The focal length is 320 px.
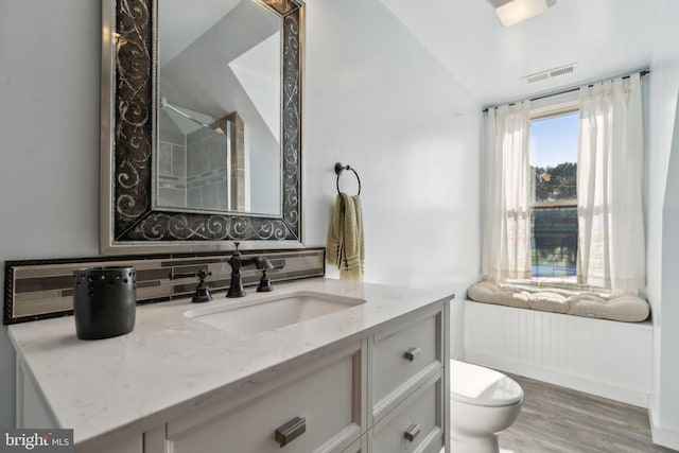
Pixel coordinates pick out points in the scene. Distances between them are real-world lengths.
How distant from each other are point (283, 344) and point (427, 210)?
1.86 metres

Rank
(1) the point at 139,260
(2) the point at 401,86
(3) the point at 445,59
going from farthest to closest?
(3) the point at 445,59
(2) the point at 401,86
(1) the point at 139,260

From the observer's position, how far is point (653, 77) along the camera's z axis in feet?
7.21

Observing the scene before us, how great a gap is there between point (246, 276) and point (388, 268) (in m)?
0.96

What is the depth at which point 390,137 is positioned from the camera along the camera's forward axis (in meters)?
1.94

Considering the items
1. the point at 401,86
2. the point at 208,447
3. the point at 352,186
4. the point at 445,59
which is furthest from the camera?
the point at 445,59

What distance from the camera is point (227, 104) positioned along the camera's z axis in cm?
114

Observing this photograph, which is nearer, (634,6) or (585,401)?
(634,6)

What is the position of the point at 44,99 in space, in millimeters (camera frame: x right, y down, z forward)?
(-694, -299, 758)

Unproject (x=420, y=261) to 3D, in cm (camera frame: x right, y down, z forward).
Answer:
(55, 24, 218)

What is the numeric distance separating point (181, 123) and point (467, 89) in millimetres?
2661

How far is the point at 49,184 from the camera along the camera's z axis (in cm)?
76

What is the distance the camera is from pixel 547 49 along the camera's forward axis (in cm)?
226

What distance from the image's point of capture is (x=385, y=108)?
74.4 inches

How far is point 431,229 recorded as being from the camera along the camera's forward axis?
92.0 inches

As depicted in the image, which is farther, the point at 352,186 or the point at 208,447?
the point at 352,186

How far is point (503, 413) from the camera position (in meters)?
1.42

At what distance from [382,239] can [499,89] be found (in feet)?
6.70

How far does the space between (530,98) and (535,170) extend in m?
0.67

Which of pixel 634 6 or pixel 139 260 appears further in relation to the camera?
pixel 634 6

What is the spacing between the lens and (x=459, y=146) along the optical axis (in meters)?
2.79

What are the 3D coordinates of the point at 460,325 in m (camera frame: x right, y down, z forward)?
(1.10, 0.89, 2.92)

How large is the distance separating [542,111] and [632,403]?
2.45 metres
